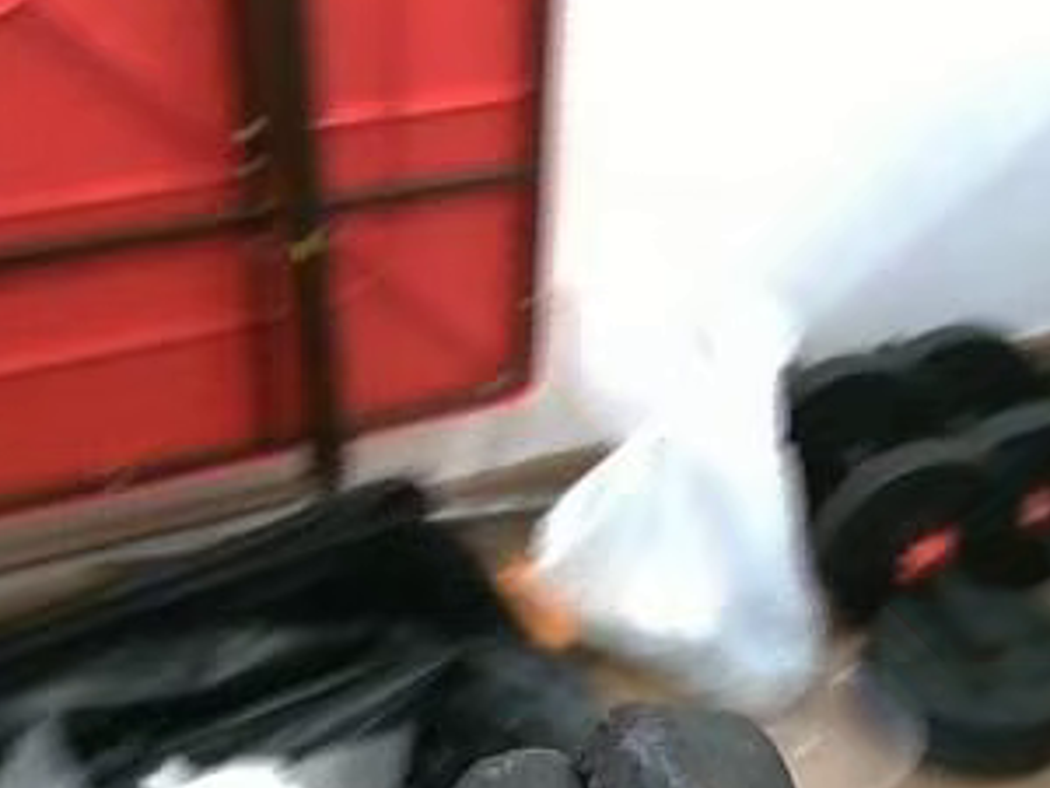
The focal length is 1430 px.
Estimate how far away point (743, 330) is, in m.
1.271
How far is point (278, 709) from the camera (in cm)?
92.9
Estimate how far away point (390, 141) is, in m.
1.144
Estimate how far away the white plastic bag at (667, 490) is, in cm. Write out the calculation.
Physical span ≈ 33.0 cm
Opposite edges: (650, 322), (687, 684)
Span in the image = √((687 − 650)² + (684 − 322)²) = 364 px
Distance from the camera = focal length × physical span / span in the image = 1430 × 33.0 / 364 = 129.6 cm
